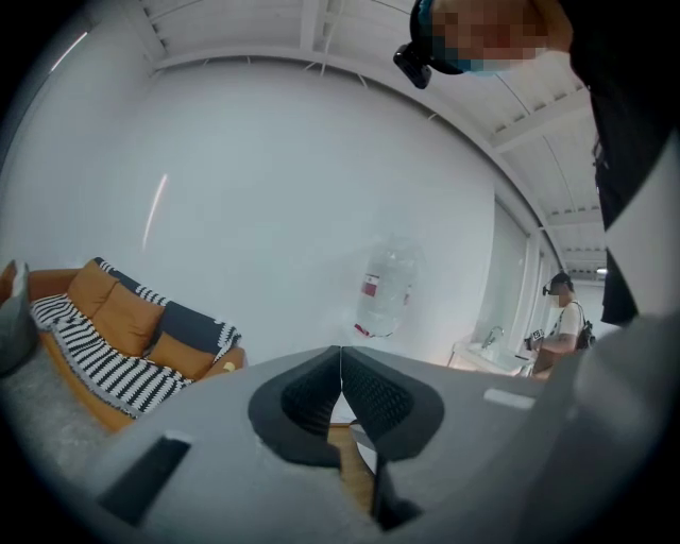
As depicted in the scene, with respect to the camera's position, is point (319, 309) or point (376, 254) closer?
point (376, 254)

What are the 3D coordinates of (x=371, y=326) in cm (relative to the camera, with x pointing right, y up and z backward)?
(15.0, -28.0, -74.9)

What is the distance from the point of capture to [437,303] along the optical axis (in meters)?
1.07

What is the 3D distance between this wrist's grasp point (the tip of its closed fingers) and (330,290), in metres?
0.81

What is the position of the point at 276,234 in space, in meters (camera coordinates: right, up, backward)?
(-0.351, 0.193, -0.844)

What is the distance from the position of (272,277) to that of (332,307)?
0.38 m

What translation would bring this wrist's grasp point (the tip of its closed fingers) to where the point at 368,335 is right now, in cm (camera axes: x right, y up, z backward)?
(12.8, -27.0, -63.7)

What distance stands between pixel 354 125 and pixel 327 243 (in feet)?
2.92

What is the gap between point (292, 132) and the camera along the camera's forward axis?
833 mm

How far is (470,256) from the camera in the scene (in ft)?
3.76

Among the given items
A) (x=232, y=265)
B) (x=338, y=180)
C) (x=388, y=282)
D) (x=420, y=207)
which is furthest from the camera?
(x=420, y=207)

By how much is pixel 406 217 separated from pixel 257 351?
49.86 inches

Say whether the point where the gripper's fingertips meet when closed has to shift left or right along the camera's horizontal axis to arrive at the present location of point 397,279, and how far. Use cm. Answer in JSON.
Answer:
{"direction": "right", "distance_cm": 26.0}

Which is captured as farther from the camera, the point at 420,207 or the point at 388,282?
the point at 420,207

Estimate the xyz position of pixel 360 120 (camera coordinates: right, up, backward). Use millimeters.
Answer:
(149, 1090, -924)

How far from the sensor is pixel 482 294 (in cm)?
120.4

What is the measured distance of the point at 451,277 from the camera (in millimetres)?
1096

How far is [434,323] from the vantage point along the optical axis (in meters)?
1.07

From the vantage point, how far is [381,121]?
961 millimetres

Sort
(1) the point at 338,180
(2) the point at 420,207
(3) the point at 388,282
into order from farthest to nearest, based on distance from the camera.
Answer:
(2) the point at 420,207 > (1) the point at 338,180 > (3) the point at 388,282

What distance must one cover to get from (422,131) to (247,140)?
137.7cm

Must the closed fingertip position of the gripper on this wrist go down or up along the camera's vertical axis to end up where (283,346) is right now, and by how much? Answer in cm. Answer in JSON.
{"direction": "down", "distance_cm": 40.8}

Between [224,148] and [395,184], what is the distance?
1.15m

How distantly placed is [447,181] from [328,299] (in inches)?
52.03

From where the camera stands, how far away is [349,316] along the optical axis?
3.075ft

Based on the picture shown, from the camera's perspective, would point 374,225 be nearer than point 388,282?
No

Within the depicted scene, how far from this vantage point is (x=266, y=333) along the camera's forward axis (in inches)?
33.44
